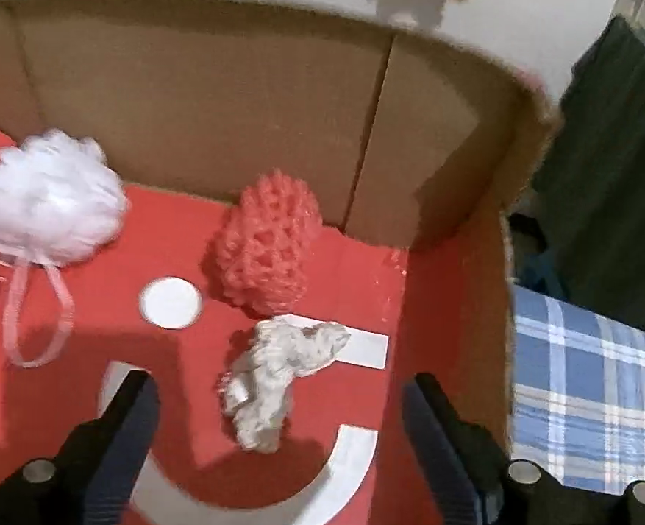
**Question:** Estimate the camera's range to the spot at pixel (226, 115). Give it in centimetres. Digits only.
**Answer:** 23.1

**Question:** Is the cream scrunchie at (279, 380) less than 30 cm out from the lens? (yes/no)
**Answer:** Yes.

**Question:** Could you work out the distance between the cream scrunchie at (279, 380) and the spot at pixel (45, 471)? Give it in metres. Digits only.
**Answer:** 0.123

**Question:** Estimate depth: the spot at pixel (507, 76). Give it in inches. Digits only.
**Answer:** 7.1

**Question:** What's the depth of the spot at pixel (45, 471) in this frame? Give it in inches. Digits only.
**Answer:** 2.6

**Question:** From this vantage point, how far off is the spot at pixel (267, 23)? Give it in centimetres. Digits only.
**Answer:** 18.5

